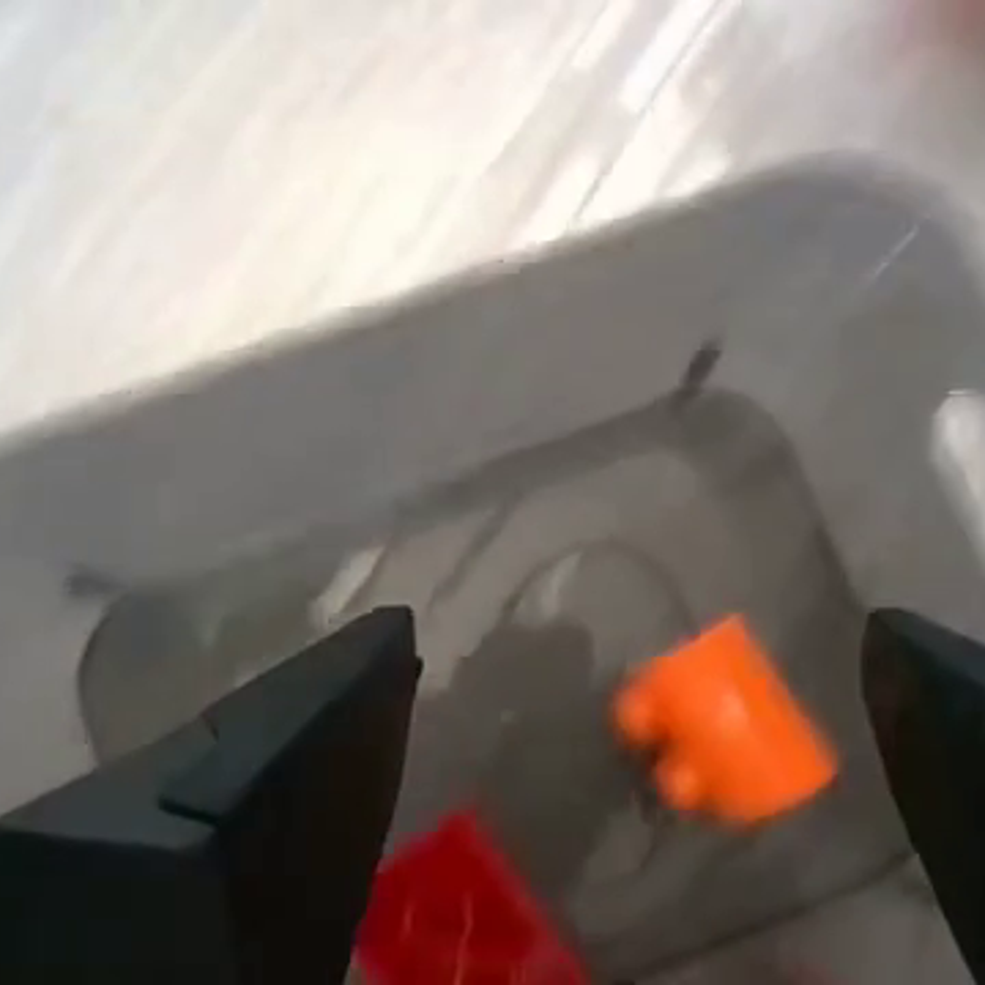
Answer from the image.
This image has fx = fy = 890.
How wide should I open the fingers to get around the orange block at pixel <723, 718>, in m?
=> approx. 0.031 m
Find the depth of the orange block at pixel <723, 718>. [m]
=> approx. 0.154 m
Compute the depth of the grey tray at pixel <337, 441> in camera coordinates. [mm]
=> approx. 214 mm
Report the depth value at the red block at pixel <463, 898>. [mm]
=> approx. 171 mm
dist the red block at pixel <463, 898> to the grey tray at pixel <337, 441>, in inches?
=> approx. 4.2 in
